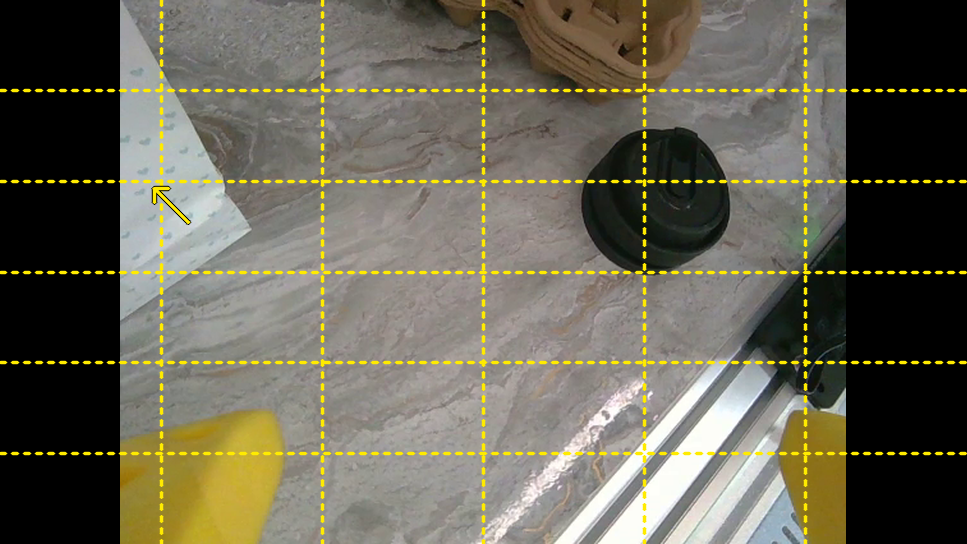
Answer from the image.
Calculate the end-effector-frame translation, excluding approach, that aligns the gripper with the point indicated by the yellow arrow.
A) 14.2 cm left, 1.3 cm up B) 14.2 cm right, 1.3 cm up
A) 14.2 cm left, 1.3 cm up
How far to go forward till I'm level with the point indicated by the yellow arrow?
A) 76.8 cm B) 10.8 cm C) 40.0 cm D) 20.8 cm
B) 10.8 cm
